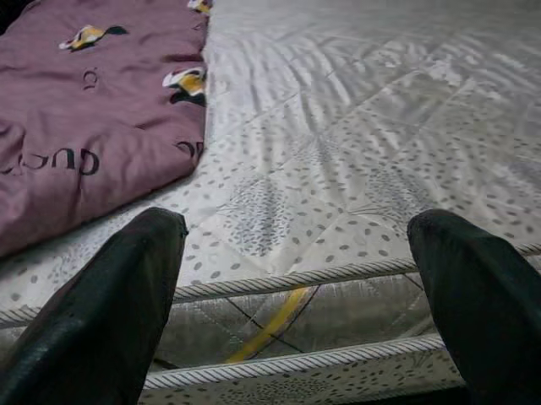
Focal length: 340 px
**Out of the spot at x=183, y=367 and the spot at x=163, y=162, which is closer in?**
the spot at x=183, y=367

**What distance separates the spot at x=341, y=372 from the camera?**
313 mm

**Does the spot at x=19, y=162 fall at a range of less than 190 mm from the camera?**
nope

